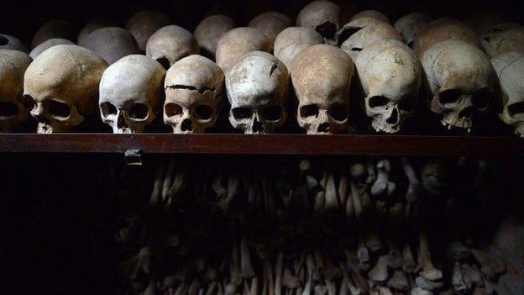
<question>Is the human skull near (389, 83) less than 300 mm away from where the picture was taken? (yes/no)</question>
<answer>no</answer>
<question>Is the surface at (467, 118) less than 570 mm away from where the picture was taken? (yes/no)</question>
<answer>no</answer>
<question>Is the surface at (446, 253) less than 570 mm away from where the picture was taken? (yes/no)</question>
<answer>no</answer>
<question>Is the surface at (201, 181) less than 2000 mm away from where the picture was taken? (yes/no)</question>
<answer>yes</answer>
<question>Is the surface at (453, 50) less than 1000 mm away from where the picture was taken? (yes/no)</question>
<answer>yes</answer>
